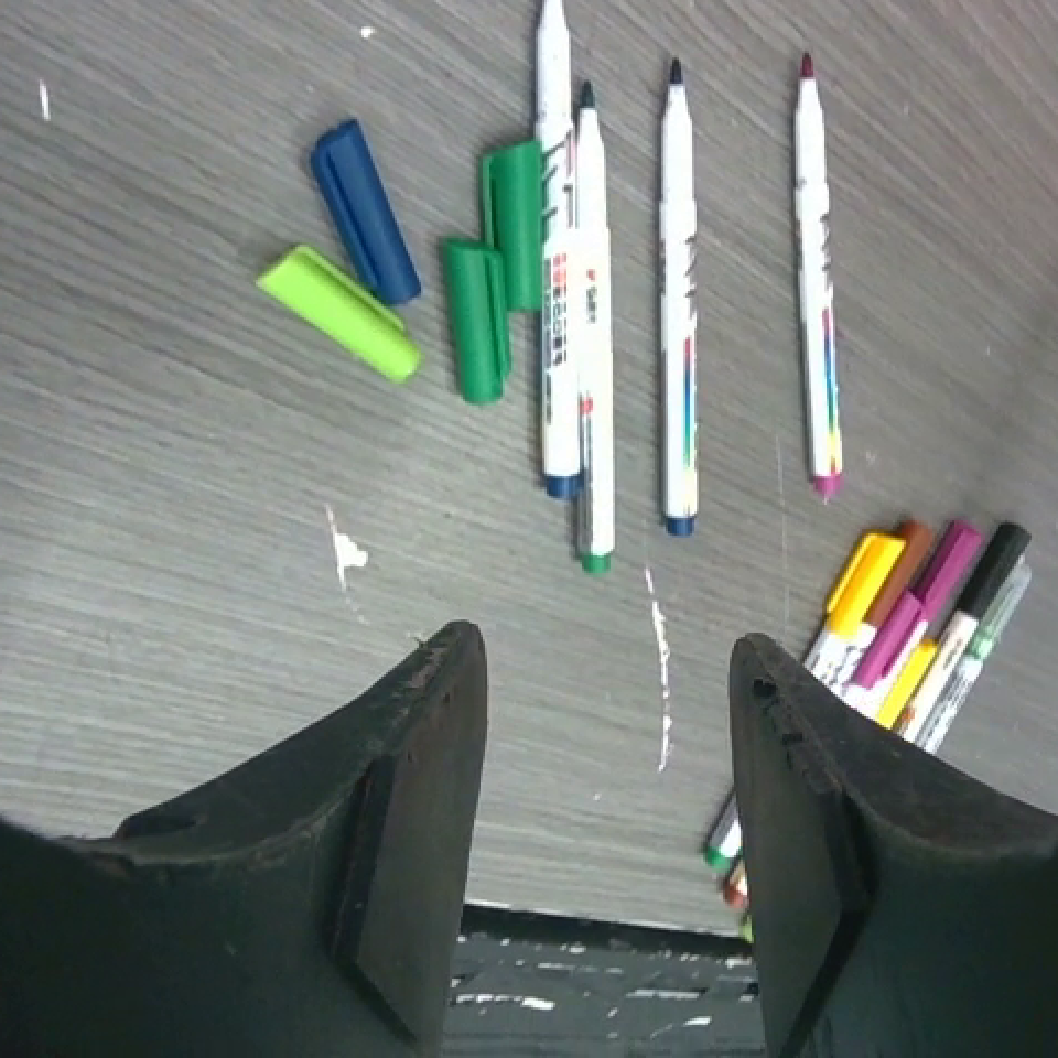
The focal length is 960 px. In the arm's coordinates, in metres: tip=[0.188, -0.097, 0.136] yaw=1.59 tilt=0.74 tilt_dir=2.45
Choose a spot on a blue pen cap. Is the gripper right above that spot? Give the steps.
Blue pen cap: at (342, 166)
Going straight down, the gripper lands at: (368, 468)
Error right in the image ≈ -0.004 m
Error up in the image ≈ 0.074 m
Image right, in the arm's axes = (cos(yaw), sin(yaw)) = (cos(1.59), sin(1.59)) = (-0.019, 1.000)
Image up, in the arm's axes = (-sin(yaw), cos(yaw)) = (-1.000, -0.019)
Move = error right × image right + error up × image up = -0.004 × (-0.019, 1.000) + 0.074 × (-1.000, -0.019) = (-0.074, -0.005) m
Target = tip + move = (0.188, -0.097) + (-0.074, -0.005) = (0.114, -0.102) m
Distance to move = √((-0.074)² + (-0.005)²) = 0.074 m
Lined up (within 0.02 m)? 0.074 ≥ 0.02, so no
